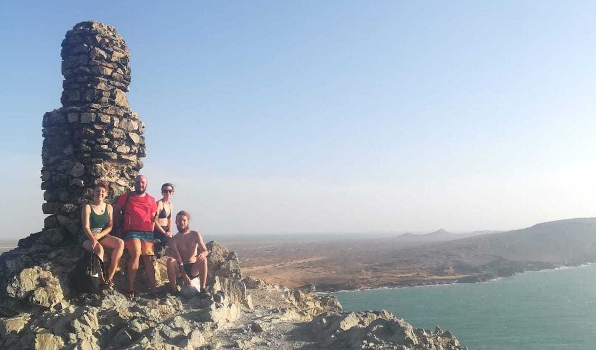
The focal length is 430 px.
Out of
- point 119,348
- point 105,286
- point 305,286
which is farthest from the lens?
point 305,286

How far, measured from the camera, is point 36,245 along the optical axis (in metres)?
7.48

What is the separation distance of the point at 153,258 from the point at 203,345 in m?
2.43

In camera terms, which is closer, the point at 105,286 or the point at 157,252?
the point at 105,286

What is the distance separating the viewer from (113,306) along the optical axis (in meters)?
6.27

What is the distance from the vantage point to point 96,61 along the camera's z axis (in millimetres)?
8140

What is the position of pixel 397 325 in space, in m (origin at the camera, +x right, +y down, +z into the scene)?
(1.36, 2.07, 5.87)

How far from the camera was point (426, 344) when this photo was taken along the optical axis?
5690mm

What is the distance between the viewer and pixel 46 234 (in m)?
7.60

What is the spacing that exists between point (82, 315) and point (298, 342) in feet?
9.67

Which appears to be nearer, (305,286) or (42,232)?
(42,232)

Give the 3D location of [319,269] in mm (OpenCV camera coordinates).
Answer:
(2381, 10587, 47720)

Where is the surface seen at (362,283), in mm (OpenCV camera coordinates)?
(5543, 9460, 37195)

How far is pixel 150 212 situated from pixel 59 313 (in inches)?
76.8

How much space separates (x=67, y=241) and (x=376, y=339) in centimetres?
575

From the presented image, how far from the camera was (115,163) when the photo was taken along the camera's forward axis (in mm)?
8147

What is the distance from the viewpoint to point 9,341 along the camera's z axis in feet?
18.5

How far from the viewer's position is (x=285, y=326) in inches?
262

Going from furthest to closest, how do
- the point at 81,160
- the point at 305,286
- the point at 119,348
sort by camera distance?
1. the point at 305,286
2. the point at 81,160
3. the point at 119,348

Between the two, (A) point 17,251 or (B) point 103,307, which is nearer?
(B) point 103,307

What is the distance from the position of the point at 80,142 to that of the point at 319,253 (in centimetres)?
6742

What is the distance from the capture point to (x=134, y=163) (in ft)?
27.7

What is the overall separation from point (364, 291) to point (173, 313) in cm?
2994
